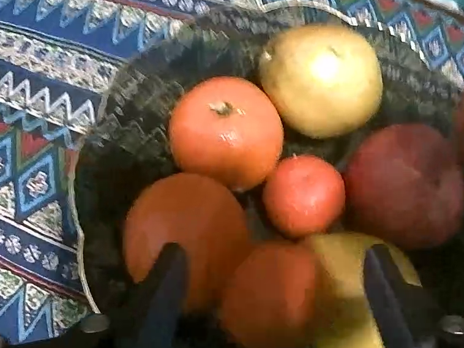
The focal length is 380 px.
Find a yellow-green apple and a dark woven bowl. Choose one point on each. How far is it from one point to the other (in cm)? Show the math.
Yellow-green apple: at (320, 80), depth ≈ 19.2 cm
Dark woven bowl: at (129, 108), depth ≈ 19.4 cm
Gap across the image ≈ 10.4 cm
Depth gap = 19.4 - 19.2 = 0.2 cm
Straight-line distance = √(gap across the image² + depth gap²) = √(10.4² + 0.2²) = 10.4 cm
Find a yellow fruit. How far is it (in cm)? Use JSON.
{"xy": [346, 310], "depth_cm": 15.5}
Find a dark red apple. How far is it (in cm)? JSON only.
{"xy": [404, 187], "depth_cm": 17.6}
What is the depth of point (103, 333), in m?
0.07
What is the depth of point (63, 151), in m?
0.21
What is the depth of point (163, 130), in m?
0.22
